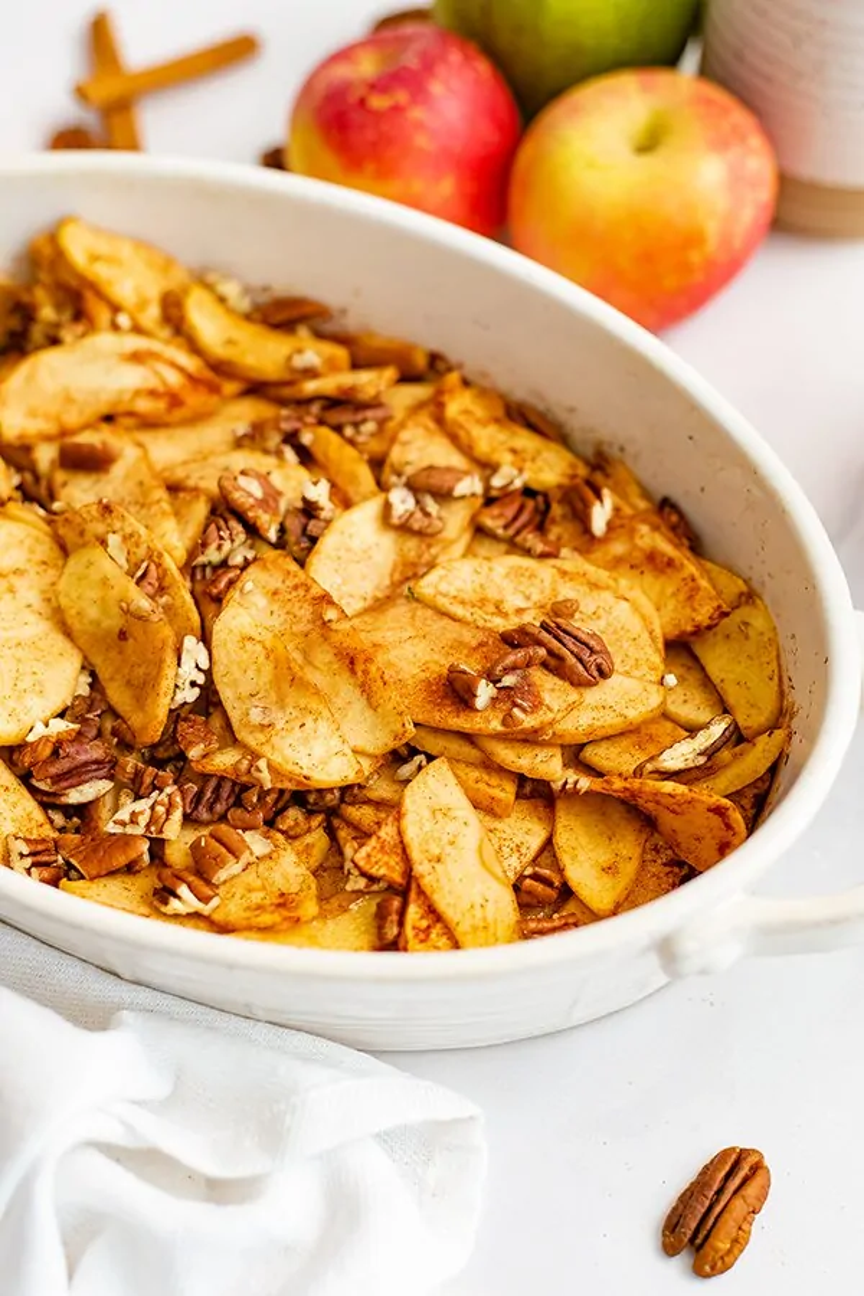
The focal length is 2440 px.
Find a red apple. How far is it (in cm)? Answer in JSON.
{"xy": [645, 189], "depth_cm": 70.0}
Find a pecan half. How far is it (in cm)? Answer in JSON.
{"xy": [719, 1210], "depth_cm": 58.2}
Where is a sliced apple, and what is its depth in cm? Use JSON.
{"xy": [121, 638], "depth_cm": 62.5}
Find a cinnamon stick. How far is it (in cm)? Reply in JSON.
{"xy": [163, 74], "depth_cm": 78.7}
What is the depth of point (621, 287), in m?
0.715
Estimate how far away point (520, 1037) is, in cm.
60.6
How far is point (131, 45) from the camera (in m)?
0.803
